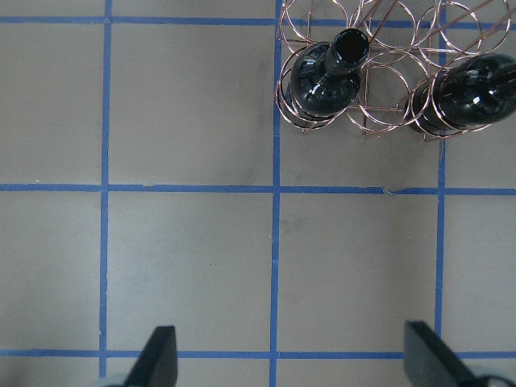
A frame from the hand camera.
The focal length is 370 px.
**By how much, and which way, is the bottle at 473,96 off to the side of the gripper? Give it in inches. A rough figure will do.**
8 in right.

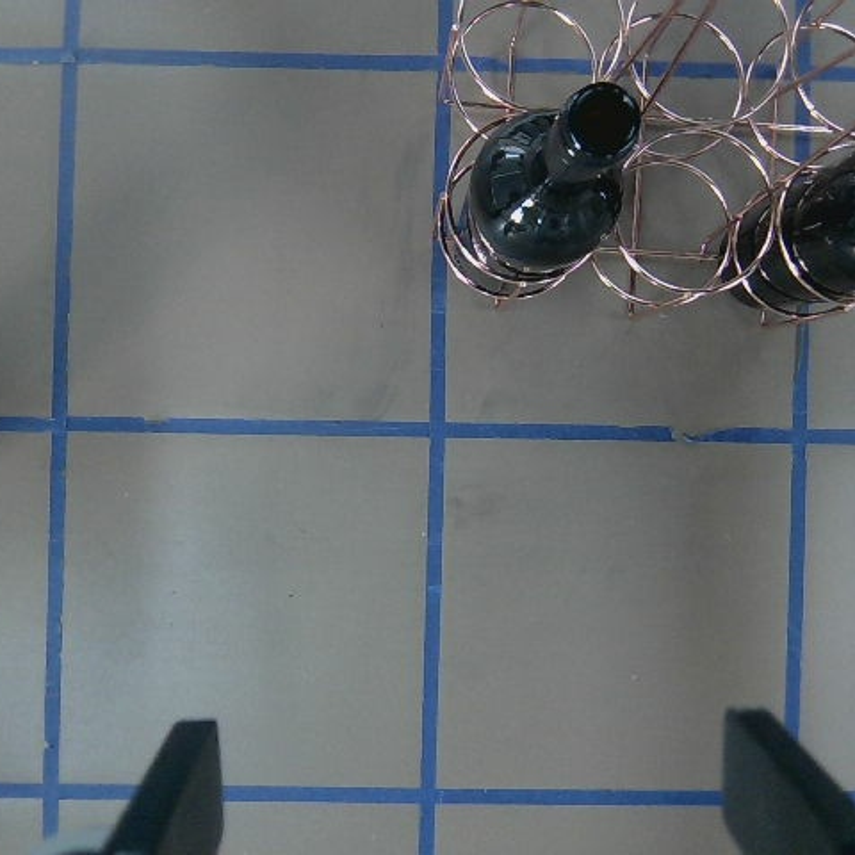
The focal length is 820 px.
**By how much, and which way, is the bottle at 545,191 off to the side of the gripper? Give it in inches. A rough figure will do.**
2 in right.

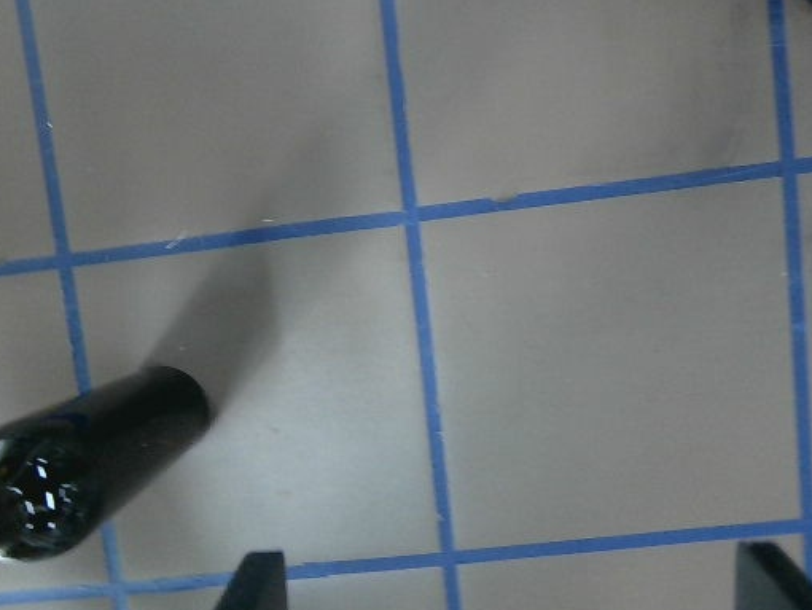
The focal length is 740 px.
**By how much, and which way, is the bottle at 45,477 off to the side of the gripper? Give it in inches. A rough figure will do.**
8 in left.

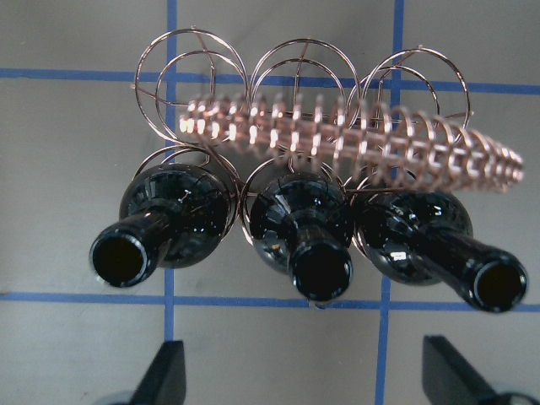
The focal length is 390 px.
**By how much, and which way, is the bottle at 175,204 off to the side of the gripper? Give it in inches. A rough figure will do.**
3 in left.

